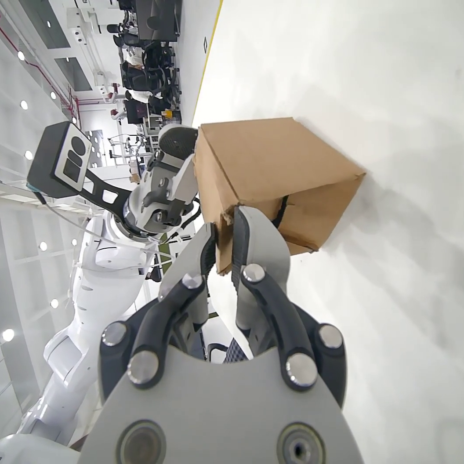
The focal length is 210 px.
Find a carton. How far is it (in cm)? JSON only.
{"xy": [273, 167], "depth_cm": 12.5}
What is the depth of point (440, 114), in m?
0.077
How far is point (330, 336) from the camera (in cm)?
6.5
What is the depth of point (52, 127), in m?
0.188
